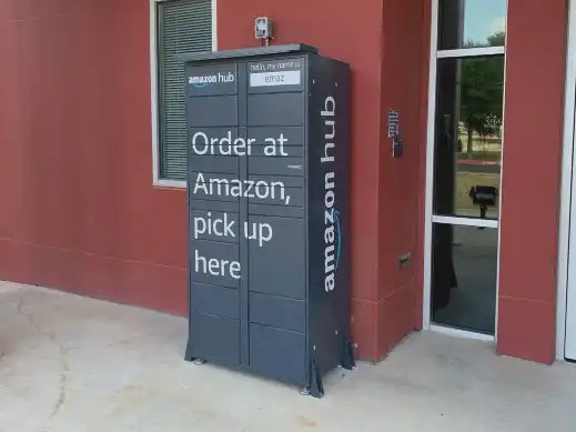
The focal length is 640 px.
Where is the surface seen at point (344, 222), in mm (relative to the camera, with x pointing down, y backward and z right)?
(40, -3849, 338)

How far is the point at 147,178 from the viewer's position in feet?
16.3

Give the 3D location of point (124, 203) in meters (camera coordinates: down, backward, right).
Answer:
(-0.10, -5.13, -1.31)

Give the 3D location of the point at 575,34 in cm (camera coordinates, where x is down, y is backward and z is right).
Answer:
(-105, -376, 167)

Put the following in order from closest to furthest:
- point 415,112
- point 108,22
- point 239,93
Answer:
point 239,93 < point 415,112 < point 108,22

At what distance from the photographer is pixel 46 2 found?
542 centimetres

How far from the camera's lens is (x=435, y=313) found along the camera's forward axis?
14.8ft

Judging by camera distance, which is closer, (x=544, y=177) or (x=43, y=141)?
(x=544, y=177)

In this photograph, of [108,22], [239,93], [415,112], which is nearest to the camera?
[239,93]

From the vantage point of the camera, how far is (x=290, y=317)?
3.52m

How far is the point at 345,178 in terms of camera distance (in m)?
3.83

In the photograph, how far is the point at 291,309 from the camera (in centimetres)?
352

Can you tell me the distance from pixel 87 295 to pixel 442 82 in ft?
11.1

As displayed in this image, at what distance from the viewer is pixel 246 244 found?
3.64 meters

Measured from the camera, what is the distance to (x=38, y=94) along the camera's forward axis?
5.55 meters

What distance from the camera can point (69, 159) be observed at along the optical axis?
5.42m

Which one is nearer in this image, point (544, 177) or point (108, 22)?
point (544, 177)

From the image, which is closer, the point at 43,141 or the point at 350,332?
the point at 350,332

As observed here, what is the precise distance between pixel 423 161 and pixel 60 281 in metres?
3.32

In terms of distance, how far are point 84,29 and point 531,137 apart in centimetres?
355

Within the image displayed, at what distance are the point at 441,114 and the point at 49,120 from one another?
3315 mm

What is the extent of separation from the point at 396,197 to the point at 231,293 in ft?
4.02

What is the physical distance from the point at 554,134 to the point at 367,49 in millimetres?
1198
